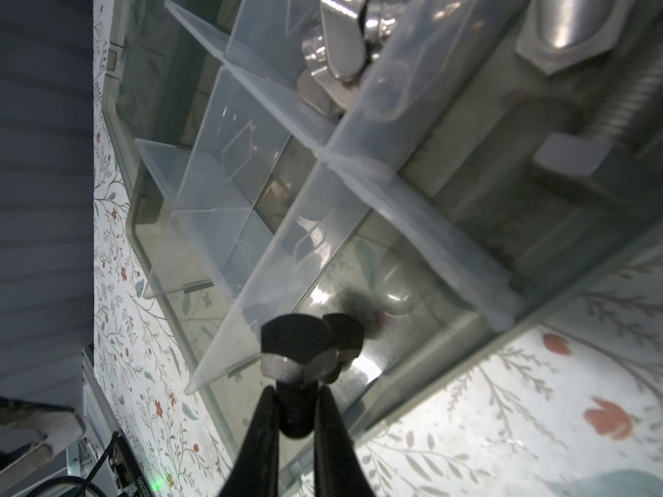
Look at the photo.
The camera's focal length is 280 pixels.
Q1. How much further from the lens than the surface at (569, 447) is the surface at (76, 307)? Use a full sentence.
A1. Taking the surface at (569, 447) as the reference, the surface at (76, 307) is farther away by 366 millimetres.

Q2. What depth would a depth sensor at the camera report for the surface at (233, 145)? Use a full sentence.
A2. The scene depth at the surface at (233, 145) is 135 millimetres.

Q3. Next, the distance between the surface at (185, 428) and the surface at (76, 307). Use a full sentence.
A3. Taking depth into account, the surface at (185, 428) and the surface at (76, 307) are 393 millimetres apart.

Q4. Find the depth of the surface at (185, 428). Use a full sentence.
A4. Measured from the camera, the surface at (185, 428) is 278 millimetres away.

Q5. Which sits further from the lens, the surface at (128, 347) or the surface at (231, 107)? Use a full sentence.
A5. Of the surface at (231, 107) and the surface at (128, 347), the camera is farther from the surface at (128, 347).

